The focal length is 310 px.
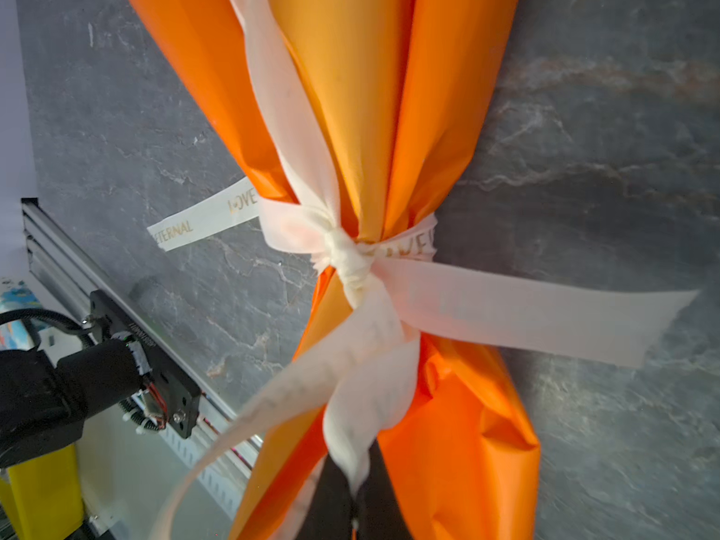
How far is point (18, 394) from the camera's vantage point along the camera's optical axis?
0.790 ft

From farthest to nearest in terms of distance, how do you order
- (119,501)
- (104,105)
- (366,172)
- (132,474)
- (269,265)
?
(119,501) > (132,474) > (104,105) > (269,265) > (366,172)

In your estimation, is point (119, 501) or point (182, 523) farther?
point (119, 501)

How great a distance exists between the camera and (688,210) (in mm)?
113

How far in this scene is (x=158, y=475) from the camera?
0.409m

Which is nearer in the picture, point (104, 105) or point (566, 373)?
point (566, 373)

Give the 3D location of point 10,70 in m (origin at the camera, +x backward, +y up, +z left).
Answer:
(-0.363, 0.226, 0.424)

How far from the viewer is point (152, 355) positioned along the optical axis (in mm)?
327

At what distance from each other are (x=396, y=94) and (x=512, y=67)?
61 mm

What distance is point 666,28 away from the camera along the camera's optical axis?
0.105m

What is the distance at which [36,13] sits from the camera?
308 mm

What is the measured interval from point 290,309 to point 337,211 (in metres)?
0.129

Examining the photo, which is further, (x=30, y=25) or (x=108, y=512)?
(x=108, y=512)

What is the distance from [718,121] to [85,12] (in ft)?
1.415

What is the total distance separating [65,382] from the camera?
0.279 metres

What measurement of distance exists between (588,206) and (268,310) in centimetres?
20.0

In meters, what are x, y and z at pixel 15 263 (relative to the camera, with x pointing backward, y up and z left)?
(-0.478, 0.010, 0.543)

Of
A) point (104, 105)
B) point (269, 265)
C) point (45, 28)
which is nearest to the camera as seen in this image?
point (269, 265)

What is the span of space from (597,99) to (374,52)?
8.7cm

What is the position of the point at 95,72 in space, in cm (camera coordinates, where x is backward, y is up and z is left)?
(-27.9, 17.1, 24.5)

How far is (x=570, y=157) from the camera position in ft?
0.410

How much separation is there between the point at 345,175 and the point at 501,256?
85 mm

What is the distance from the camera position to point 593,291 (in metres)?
0.132
